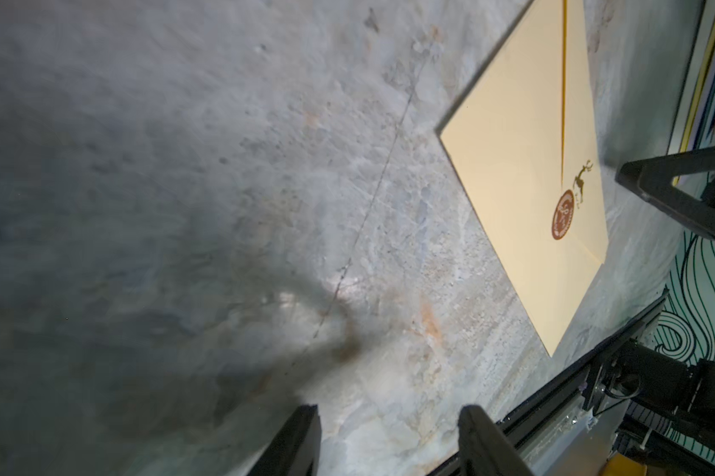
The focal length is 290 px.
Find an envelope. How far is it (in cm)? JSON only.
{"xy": [517, 136], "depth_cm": 13.5}
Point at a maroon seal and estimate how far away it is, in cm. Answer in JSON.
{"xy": [565, 209], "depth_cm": 18.6}
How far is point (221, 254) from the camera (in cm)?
7.2
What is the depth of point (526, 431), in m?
0.249
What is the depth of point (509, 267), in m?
0.162
